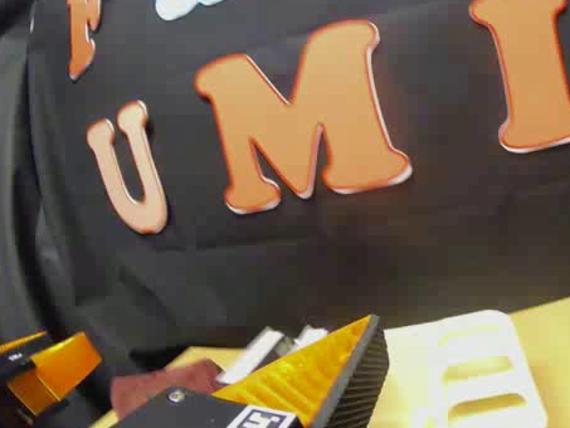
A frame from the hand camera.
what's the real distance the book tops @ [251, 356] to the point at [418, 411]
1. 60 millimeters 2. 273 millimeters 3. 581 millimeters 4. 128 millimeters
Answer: 2
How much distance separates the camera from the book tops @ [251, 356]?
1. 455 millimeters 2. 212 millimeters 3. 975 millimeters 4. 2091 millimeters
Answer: 1
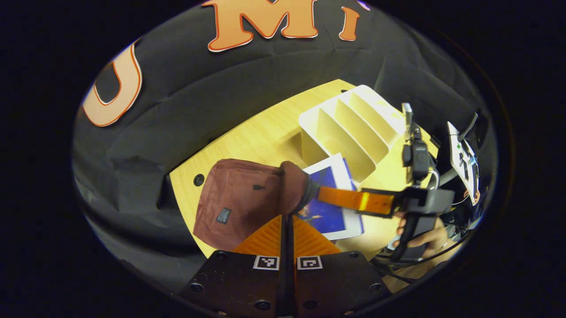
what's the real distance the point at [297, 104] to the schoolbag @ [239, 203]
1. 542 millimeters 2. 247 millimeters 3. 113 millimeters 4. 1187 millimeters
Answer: 1
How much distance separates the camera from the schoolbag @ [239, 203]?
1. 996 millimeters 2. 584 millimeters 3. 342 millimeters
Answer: 3
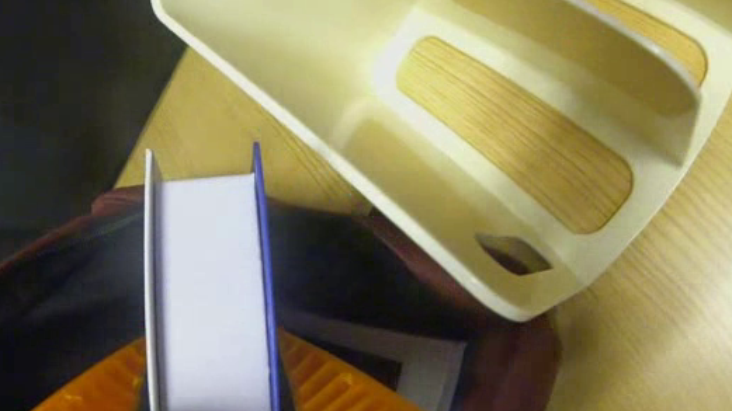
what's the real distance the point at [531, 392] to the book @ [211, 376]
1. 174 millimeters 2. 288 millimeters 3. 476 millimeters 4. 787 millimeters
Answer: 1
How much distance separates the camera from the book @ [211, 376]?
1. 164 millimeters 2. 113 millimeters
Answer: 2
